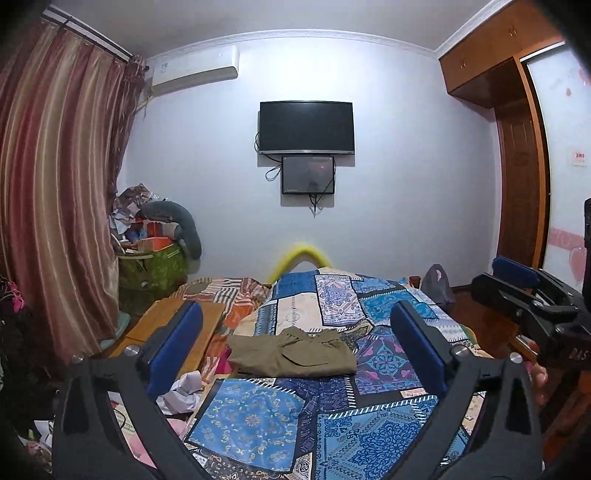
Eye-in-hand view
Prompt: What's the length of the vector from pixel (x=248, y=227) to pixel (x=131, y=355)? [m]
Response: ~1.78 meters

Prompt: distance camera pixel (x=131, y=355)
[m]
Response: ~0.06 meters

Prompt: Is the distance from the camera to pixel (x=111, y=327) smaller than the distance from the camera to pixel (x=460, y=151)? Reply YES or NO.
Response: YES

